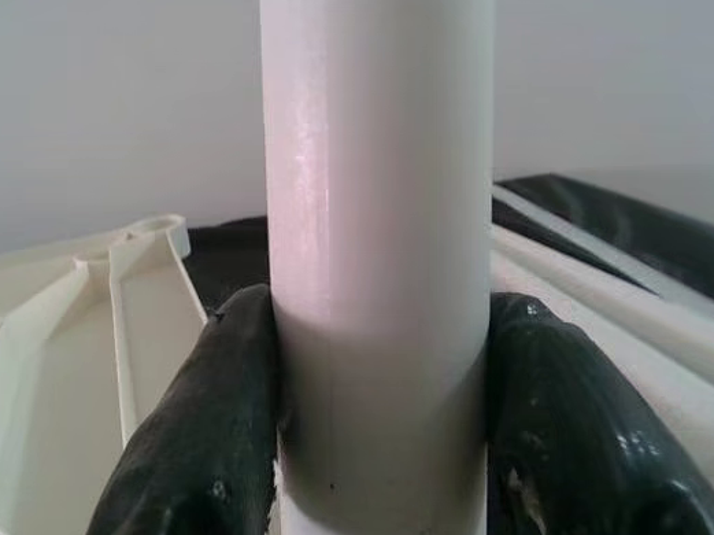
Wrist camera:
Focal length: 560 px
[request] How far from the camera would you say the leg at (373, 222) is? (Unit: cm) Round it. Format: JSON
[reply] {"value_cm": 7}
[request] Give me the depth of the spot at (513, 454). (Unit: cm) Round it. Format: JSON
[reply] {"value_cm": 7}
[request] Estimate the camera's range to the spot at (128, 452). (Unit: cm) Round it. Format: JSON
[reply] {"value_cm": 6}
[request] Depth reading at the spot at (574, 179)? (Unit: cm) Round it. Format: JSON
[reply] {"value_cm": 64}
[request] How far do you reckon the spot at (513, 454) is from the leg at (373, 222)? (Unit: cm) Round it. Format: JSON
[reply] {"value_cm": 3}
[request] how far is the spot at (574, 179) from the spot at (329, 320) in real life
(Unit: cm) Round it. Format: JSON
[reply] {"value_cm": 62}
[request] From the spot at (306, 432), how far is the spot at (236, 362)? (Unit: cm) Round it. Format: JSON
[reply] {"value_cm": 2}
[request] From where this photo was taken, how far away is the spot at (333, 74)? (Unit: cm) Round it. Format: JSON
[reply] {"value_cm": 7}
